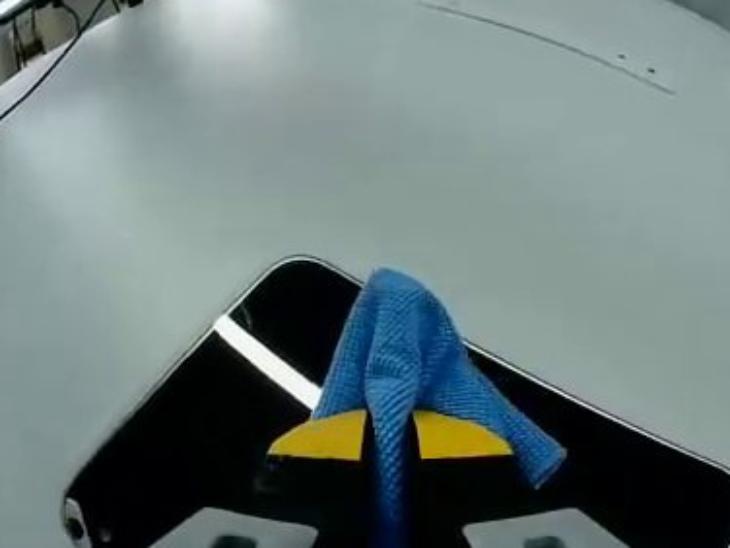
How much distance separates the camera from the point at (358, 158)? 22.1 cm
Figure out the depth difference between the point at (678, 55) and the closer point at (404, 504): 26.0 cm
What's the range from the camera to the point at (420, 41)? 31.9 cm
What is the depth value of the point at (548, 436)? 11.8 cm
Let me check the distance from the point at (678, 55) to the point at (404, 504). 56.5 cm
